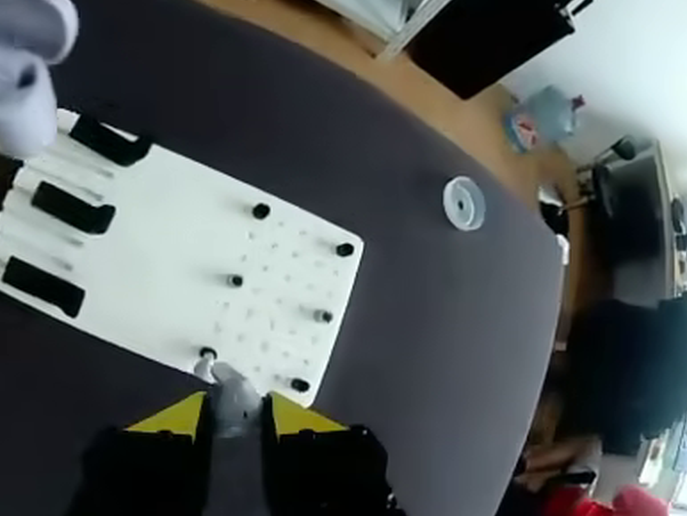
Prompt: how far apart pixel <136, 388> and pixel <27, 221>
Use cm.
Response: 15.6

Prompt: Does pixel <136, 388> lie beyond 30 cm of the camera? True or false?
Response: false

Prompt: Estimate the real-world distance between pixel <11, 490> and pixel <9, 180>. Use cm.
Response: 26.2

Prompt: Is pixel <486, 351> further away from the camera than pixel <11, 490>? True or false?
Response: true

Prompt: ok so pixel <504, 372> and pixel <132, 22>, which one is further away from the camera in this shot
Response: pixel <504, 372>

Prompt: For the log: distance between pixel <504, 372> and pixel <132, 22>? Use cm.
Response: 57.7

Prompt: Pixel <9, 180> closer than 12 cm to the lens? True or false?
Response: false

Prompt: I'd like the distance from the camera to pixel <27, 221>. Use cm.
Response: 20.7

